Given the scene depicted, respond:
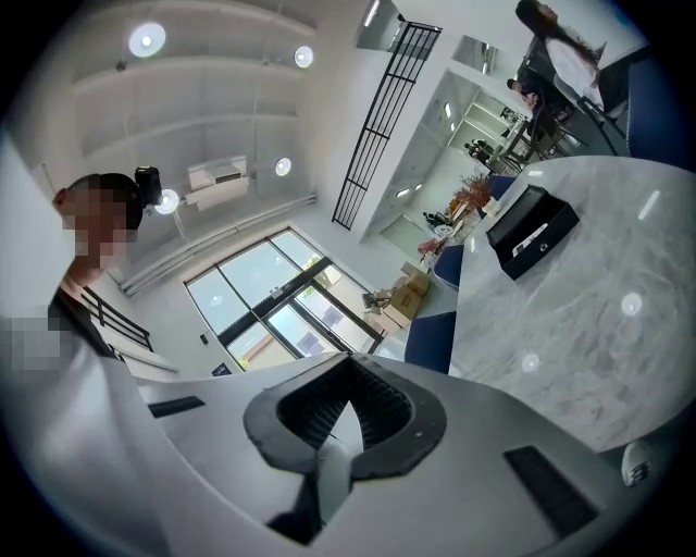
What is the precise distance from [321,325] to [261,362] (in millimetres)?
1510

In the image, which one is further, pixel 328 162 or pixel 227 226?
pixel 328 162

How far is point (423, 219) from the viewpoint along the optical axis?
579.9 centimetres

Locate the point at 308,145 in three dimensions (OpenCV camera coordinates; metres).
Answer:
(-1.176, -3.770, 4.035)

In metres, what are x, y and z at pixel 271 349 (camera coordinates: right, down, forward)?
(-1.604, 1.596, 3.054)

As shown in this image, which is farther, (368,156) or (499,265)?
(368,156)

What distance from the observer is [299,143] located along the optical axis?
4082 mm

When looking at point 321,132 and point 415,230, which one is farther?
point 415,230

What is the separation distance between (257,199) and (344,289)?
372.0cm

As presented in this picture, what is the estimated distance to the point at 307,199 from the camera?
5.122 metres

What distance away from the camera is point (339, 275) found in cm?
455.6

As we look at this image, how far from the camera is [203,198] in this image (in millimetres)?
2850

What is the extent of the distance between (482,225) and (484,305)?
2.192 feet

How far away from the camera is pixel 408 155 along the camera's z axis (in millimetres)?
3369

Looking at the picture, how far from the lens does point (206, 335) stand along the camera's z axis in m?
2.505

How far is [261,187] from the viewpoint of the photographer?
4126mm

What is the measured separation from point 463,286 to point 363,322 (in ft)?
11.654

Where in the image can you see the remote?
(531, 238)
